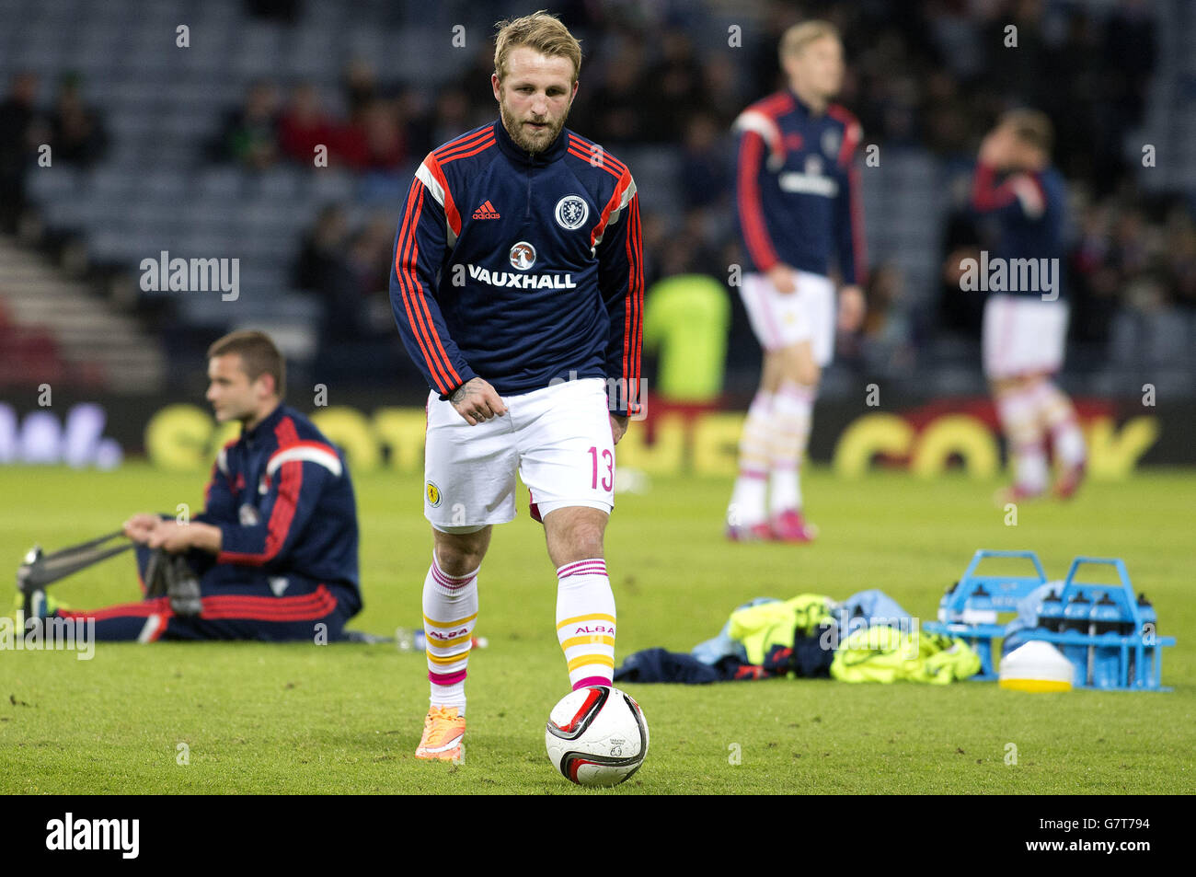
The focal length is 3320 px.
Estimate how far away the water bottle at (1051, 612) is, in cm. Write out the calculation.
Edge pixels: (1051, 585), (1052, 632)
Physical size ≈ 16.8 cm
Apparent size = √((1052 - 1051)² + (632 - 585)²) = 47 px
Depth = focal length × physical size / apparent size = 3320 × 16.8 / 47 = 1186.7 cm
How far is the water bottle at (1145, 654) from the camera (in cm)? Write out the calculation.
Edge pixels: (1139, 594), (1145, 688)
Physical size ≈ 33.8 cm
Apparent size = √((1145 - 1139)² + (688 - 594)²) = 94 px
Depth = focal length × physical size / apparent size = 3320 × 33.8 / 94 = 1193.8 cm
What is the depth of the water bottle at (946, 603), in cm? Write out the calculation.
Edge pixels: (949, 585), (946, 624)
Physical size ≈ 14.5 cm
Apparent size = √((949 - 946)² + (624 - 585)²) = 39 px
Depth = focal length × physical size / apparent size = 3320 × 14.5 / 39 = 1234.4 cm
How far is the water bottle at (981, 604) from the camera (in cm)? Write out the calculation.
Edge pixels: (978, 582), (978, 626)
Physical size ≈ 16.4 cm
Apparent size = 626 - 582 = 44 px
Depth = focal length × physical size / apparent size = 3320 × 16.4 / 44 = 1237.5 cm
